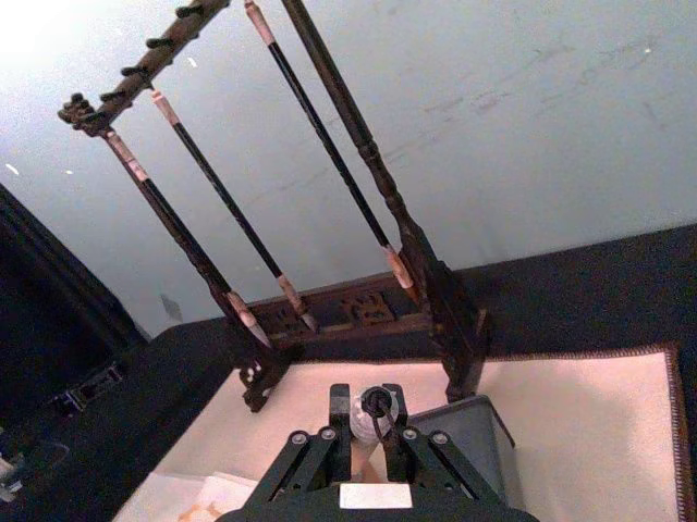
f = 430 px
<question>What's the distance from my viewpoint to the point at (60, 259)? I need it in centimetres.</question>
<answer>97.2 centimetres</answer>
<question>Depth check: which is nearer the camera, the point at (584, 96) or the point at (142, 249)?</question>
<answer>the point at (584, 96)</answer>
<question>Determine whether the point at (60, 78) is positioned farther from the camera than the point at (563, 60). Return a boolean.</question>
<answer>true</answer>
<question>The point at (527, 370) is how far from the camera? I need it in centimetres.</question>
<answer>32.8 centimetres</answer>
<question>how far the point at (60, 78) from the point at (563, 60)
I need it in centimetres.</question>
<answer>68.7 centimetres</answer>
